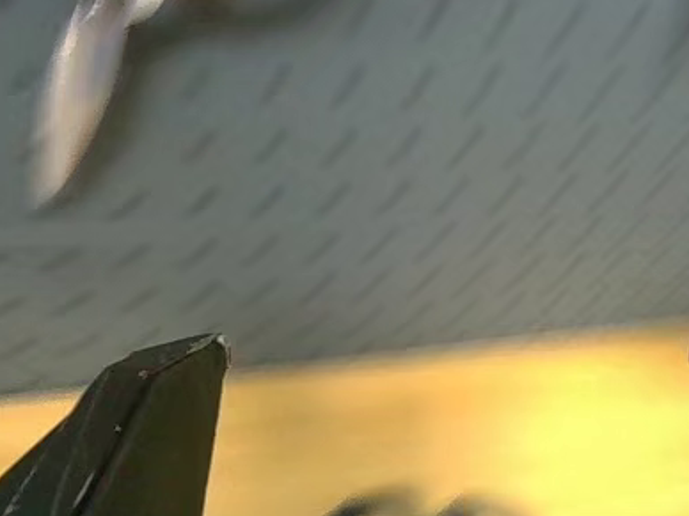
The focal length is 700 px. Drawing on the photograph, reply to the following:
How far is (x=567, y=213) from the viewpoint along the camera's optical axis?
30.9cm

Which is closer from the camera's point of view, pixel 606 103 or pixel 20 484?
pixel 20 484

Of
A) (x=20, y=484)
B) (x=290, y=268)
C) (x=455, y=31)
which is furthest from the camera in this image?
(x=290, y=268)

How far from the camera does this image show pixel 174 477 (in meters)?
0.085

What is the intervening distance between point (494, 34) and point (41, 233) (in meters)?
0.171

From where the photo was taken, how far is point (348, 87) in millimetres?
238

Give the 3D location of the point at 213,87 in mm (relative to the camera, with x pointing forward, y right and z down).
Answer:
(224, -40, -53)

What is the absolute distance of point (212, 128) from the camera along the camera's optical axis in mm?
237

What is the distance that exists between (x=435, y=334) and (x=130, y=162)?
0.585 ft

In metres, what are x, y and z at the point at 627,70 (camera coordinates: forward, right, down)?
(0.259, 0.107, -0.071)

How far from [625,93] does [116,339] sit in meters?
0.233

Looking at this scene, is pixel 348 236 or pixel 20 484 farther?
pixel 348 236

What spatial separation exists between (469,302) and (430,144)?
4.04 inches

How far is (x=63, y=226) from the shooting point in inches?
10.06

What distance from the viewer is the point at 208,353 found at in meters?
0.103

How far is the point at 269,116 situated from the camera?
0.239 metres

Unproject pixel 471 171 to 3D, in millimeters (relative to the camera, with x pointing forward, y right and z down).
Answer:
(280, 51, -35)

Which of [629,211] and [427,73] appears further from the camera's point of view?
[629,211]

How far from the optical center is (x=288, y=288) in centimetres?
30.5

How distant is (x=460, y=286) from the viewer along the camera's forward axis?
0.329 m

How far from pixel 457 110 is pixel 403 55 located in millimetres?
33

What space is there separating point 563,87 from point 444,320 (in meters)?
0.131

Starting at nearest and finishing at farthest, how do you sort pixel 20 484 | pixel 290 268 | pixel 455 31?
pixel 20 484, pixel 455 31, pixel 290 268
